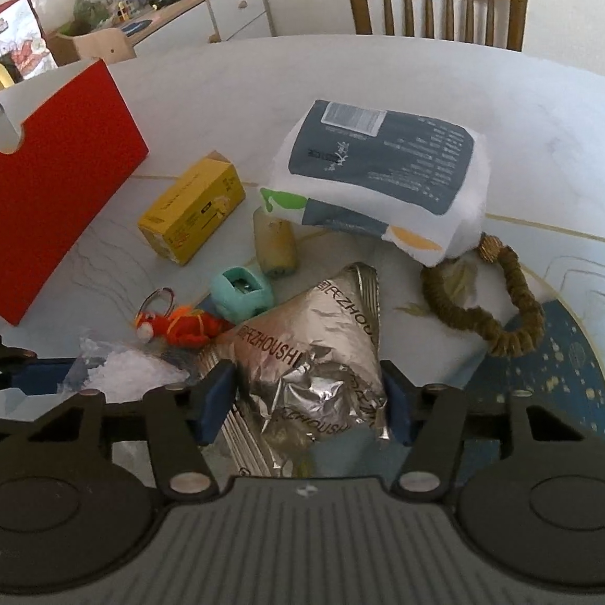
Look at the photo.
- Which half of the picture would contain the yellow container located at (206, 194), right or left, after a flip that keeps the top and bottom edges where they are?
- Right
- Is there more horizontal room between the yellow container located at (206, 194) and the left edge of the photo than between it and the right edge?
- No
